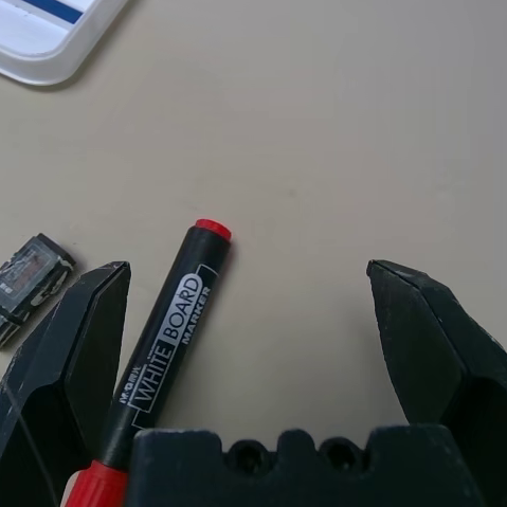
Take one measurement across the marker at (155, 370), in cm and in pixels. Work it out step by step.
Physical span: about 1.6 cm
Edge pixels: (130, 359), (173, 378)
Span in pixels = sqrt((173 - 130)^2 + (378 - 359)^2) = 47 px
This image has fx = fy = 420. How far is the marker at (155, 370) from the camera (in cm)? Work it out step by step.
Depth = focal length * physical span / span in pixels = 420 * 1.6 / 47 = 14.3 cm
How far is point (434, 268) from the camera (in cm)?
17.9
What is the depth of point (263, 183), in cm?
18.2
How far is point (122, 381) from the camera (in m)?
0.140
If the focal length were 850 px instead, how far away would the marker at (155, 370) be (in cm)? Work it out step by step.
Depth = focal length * physical span / span in pixels = 850 * 1.6 / 47 = 28.9 cm
